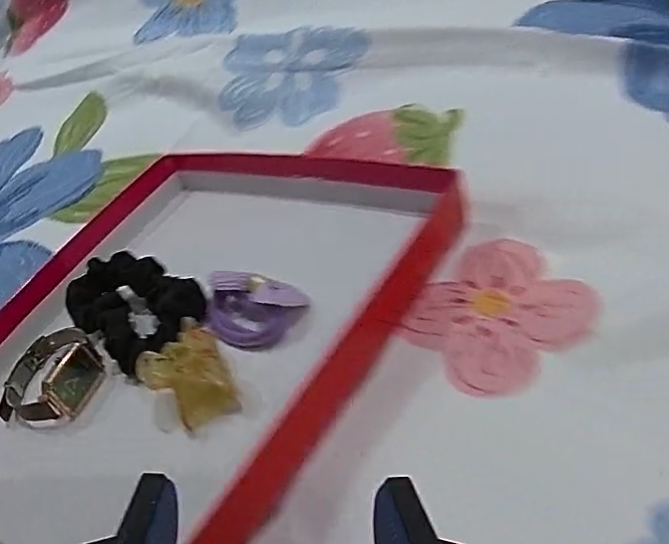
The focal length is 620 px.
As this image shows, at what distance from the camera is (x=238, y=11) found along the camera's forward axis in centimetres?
48.2

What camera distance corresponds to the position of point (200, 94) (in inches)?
17.63

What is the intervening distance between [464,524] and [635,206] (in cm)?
16.8

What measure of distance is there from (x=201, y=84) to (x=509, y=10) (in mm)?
234

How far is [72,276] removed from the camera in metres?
0.348

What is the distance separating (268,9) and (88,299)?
290 mm

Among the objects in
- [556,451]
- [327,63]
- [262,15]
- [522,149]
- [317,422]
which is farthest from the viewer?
[262,15]

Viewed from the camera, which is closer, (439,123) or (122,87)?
(439,123)

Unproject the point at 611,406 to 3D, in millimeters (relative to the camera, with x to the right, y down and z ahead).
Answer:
(100, 46, 202)

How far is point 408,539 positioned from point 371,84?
0.346 metres

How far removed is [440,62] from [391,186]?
0.122 metres

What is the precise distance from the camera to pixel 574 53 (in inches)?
13.48

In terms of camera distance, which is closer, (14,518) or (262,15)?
(14,518)

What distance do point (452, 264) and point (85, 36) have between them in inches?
18.65

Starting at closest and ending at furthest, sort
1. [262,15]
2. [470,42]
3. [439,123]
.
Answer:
[439,123] → [470,42] → [262,15]

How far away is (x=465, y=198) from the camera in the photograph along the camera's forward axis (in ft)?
0.938

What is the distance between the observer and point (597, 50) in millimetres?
337

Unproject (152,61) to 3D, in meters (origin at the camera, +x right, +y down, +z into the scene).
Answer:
(-0.147, -0.178, 0.480)

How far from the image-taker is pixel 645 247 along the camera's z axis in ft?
0.810

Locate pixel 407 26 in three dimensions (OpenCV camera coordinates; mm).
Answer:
(52, -167, 396)

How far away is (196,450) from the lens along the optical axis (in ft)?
0.780

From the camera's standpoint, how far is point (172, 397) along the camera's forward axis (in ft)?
0.864

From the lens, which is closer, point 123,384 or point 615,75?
point 123,384
